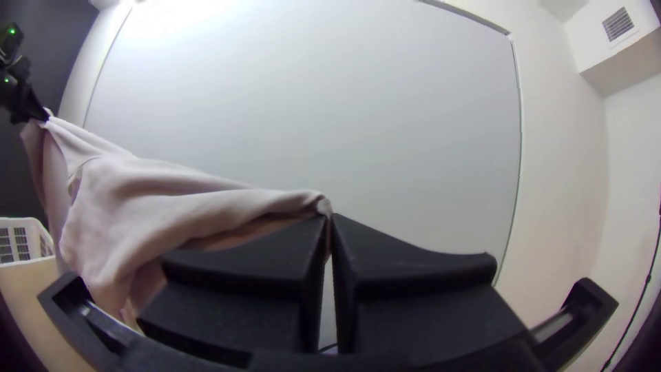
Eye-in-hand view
From the lens, the surface at (209, 60) is about 64.9 centimeters away.
The range from the camera to the surface at (229, 109) is 63.5 centimeters.
The real-world distance between the surface at (367, 189) and the surface at (511, 286) is approximately 69.9 centimeters.
The camera's distance to the surface at (459, 15) comes out to 69.2 centimeters.
Going straight from the surface at (459, 15) to the surface at (504, 202) covers 71.0 centimeters.
The range from the camera to the surface at (511, 286) is 59.0 centimeters.
From the look of it, the surface at (367, 189) is 62.4 centimeters from the camera.
The distance between the lens and the surface at (473, 94) is 65.9 centimeters.
